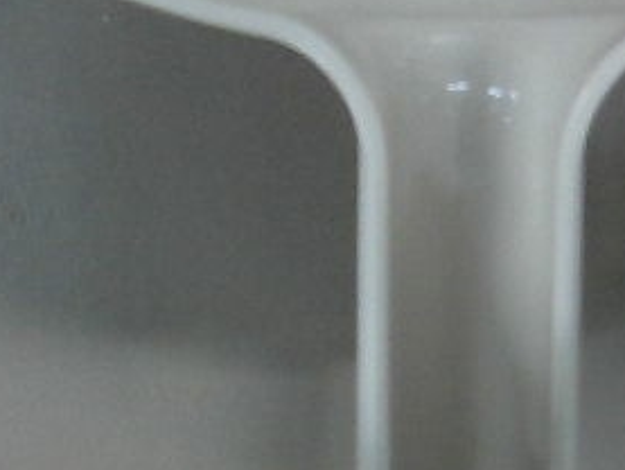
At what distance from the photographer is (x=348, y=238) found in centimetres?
21.8

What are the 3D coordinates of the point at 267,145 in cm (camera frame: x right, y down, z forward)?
(-0.9, -1.8, 21.7)

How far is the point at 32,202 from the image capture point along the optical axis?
223mm

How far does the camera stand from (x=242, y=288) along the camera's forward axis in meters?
0.221

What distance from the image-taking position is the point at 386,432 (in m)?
0.152

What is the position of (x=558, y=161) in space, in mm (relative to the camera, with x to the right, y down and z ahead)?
(36, -11, 152)

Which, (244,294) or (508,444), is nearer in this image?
(508,444)

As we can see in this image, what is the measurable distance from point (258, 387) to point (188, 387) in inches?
0.60

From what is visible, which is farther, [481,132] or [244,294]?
[244,294]

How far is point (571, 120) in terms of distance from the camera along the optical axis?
151 mm

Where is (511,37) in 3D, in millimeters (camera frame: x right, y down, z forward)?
(29, -29, 154)

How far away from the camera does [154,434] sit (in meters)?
0.227

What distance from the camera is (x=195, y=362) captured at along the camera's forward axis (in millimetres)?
224

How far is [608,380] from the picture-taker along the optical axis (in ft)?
0.711

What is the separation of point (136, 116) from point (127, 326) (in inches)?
1.73

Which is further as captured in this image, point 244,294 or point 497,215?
point 244,294

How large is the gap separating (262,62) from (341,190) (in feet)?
0.098

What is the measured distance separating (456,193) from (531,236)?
0.042 ft

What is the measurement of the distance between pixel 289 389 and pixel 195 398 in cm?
2.1

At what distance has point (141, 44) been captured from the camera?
0.217 metres

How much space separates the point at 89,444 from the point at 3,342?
2.8 centimetres
